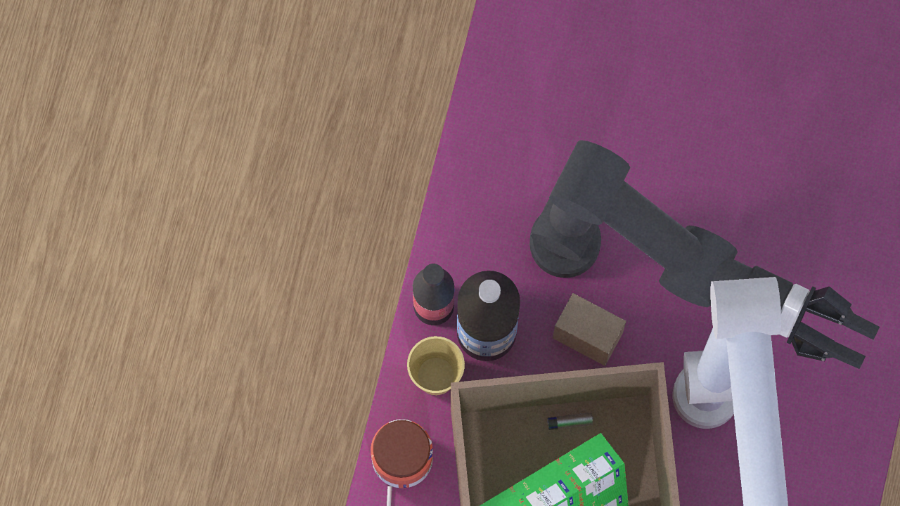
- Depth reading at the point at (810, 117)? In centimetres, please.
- Roughly 493 cm
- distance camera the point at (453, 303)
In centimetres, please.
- Roughly 480 cm
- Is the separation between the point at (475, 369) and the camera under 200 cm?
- No
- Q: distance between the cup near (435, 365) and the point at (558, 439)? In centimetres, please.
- Roughly 21 cm
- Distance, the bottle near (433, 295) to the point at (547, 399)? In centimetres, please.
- Roughly 24 cm
